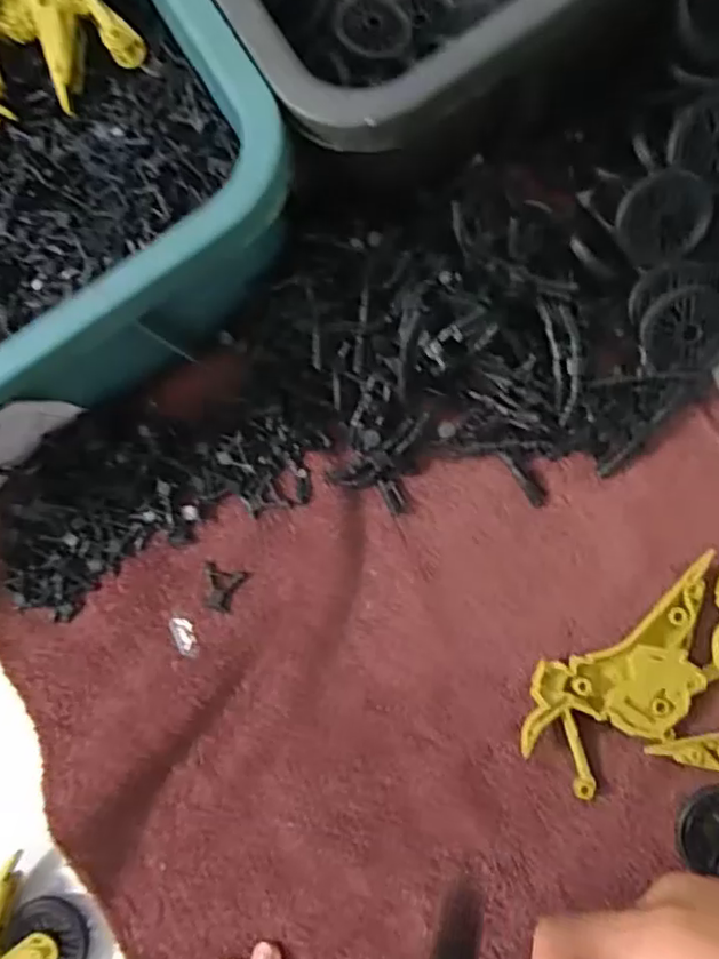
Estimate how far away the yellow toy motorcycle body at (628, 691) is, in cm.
28.7
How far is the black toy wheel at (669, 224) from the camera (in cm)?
28.8
